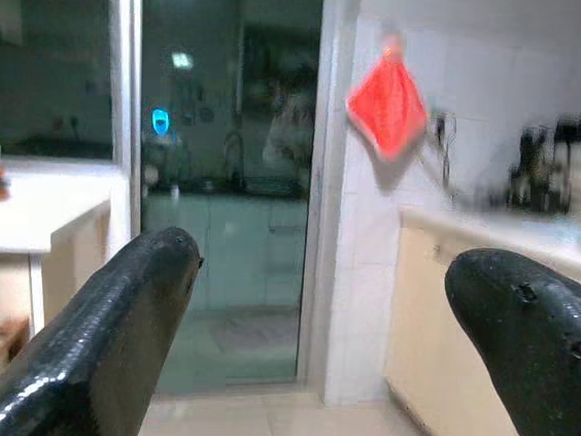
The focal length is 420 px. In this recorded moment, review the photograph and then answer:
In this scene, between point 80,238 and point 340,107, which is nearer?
point 80,238

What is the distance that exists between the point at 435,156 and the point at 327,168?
34.4cm

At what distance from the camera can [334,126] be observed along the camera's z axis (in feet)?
4.36

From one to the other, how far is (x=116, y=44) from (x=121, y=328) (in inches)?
49.49

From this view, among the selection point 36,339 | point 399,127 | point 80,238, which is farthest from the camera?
point 399,127

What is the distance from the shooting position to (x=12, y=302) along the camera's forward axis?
67.1 centimetres

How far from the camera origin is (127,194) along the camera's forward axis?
1175mm

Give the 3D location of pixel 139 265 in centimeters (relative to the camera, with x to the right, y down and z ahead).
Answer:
(-2.7, 0.8, 7.3)

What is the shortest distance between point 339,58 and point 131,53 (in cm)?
61.2

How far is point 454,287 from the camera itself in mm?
103

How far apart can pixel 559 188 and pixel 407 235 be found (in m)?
0.46

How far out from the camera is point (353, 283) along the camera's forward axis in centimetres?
135.5

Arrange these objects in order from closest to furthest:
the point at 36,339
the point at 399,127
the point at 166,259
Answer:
the point at 36,339 < the point at 166,259 < the point at 399,127

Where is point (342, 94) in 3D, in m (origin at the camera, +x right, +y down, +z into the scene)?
(0.158, -0.383, 1.293)

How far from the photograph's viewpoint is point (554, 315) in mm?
68

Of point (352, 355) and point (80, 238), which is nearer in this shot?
point (80, 238)

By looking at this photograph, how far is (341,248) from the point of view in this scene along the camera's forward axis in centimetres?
133.1

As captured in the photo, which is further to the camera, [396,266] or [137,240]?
[396,266]

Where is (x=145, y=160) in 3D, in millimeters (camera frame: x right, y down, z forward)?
(-441, -174, 1256)

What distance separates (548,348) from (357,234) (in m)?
1.28

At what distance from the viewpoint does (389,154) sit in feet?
4.00

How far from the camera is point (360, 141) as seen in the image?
128.2 centimetres

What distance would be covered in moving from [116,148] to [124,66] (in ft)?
0.74
